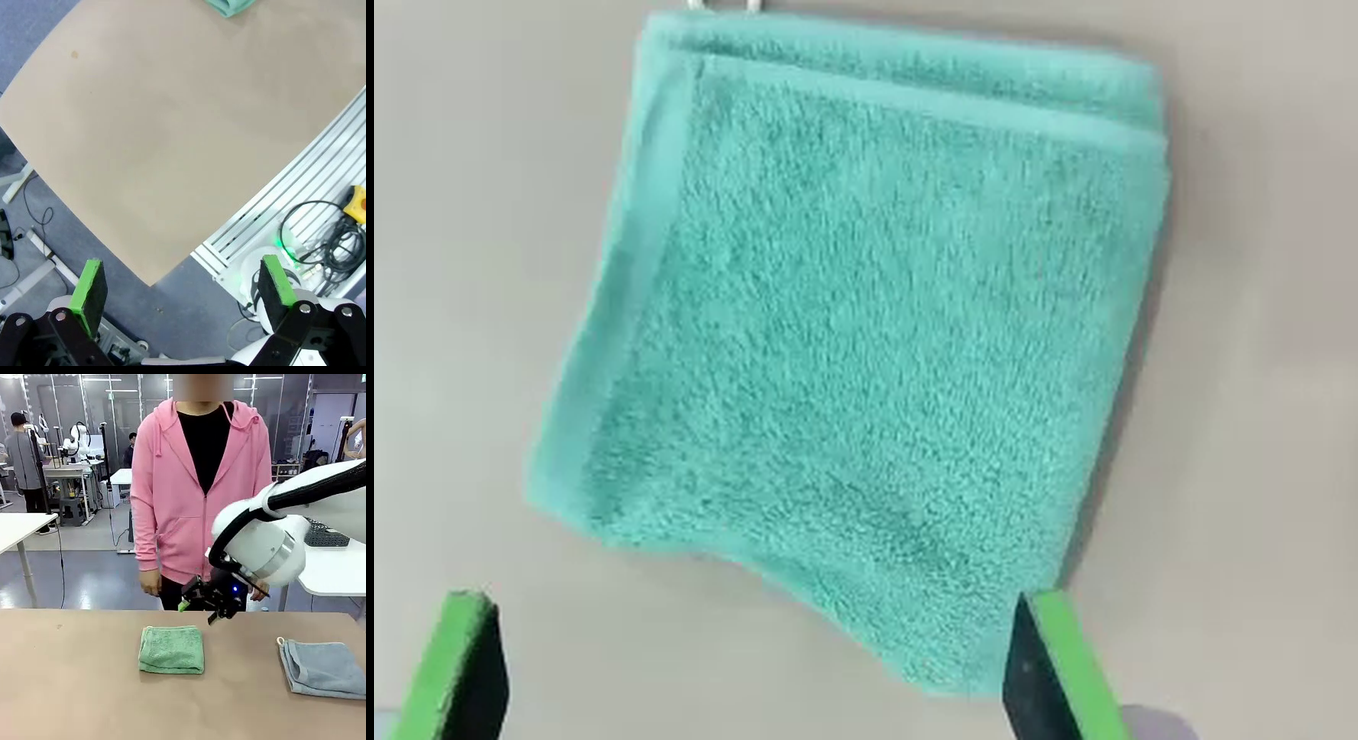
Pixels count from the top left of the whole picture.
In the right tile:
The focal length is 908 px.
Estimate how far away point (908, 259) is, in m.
0.261
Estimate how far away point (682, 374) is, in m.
0.292
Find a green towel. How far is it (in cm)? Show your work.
Location: (866, 337)
Edge pixels: (785, 588), (926, 34)
Size in pixels = √((926 − 785)² + (588 − 34)²) = 572 px
Real size ≈ 17.7 cm
Distance = focal length × real size ÷ size in pixels = 908 × 17.7 ÷ 572 = 28.1 cm
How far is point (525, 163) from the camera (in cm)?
35.1
